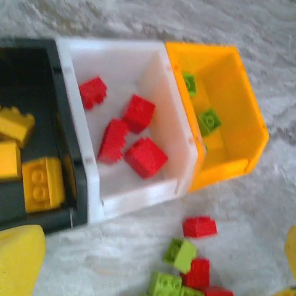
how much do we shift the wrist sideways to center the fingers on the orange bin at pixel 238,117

Right: 4.2 inches

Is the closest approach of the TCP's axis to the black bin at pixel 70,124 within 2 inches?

Nope

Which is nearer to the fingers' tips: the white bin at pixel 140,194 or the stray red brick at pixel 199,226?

The white bin

